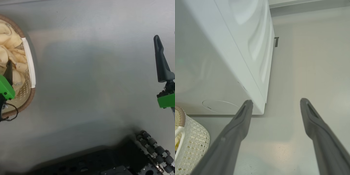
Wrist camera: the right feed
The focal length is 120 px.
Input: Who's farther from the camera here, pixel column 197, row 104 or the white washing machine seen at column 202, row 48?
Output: Farther: pixel column 197, row 104
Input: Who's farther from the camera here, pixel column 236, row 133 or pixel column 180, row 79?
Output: Farther: pixel column 180, row 79
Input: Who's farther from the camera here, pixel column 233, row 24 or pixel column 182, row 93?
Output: Farther: pixel column 182, row 93
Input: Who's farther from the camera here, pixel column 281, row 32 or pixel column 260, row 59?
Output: Farther: pixel column 281, row 32
